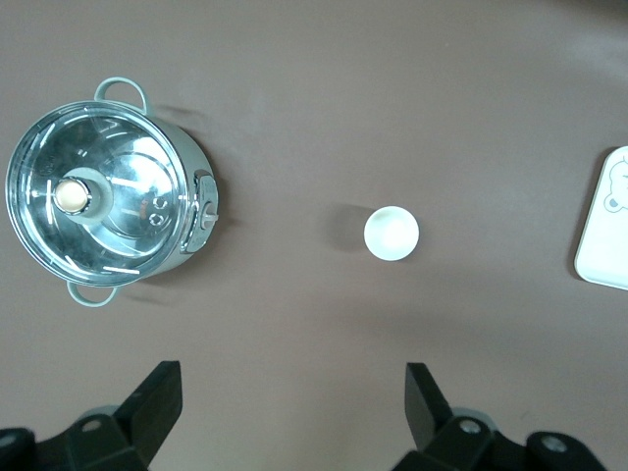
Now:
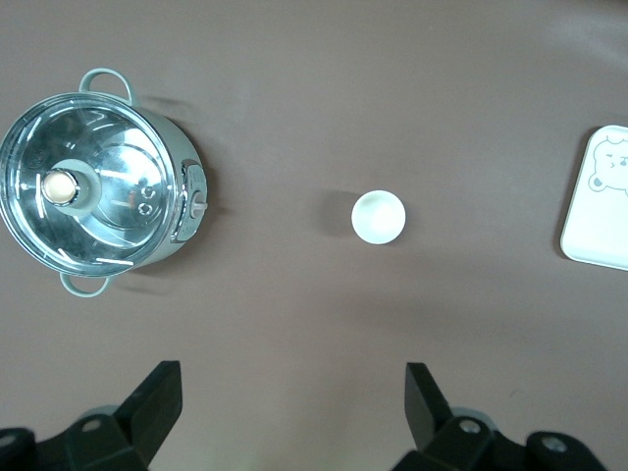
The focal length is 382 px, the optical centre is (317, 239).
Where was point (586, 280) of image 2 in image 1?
[600, 301]
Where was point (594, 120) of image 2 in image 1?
[610, 140]
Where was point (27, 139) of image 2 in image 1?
[40, 146]
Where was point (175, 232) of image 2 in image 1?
[185, 243]
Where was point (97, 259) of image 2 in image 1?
[105, 268]
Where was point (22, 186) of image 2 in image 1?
[32, 194]
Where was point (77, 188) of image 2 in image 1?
[88, 197]
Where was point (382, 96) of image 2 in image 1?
[396, 111]
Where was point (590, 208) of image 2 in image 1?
[605, 229]
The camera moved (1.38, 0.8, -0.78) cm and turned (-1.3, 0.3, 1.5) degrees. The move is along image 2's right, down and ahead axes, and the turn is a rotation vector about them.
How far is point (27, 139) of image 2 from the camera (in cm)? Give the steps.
In image 1: (40, 146)
Lens distortion: small
Without the rotation = (40, 146) rotated by (1.3, -0.3, -1.5) degrees = (33, 144)
Shift in x = 33 - 27 = 6 px, too small to triangulate
Depth by eye ≈ 50.4 cm
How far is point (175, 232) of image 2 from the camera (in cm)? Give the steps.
In image 1: (185, 243)
Lens distortion: small
Without the rotation = (185, 243) rotated by (1.3, -0.3, -1.5) degrees = (183, 238)
Shift in x = 183 - 175 = 8 px, too small to triangulate
Depth by eye ≈ 52.7 cm
